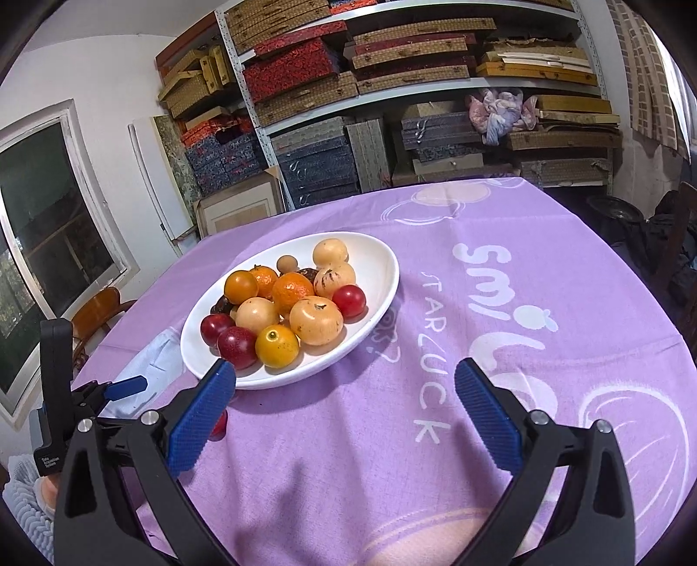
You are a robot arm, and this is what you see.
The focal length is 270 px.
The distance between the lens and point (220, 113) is 131.5 cm.
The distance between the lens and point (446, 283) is 26.6 cm.
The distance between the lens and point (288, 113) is 111.4 cm.
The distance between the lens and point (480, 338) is 19.5 cm.
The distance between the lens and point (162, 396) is 24.0 cm.
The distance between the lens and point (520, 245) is 28.5 cm.
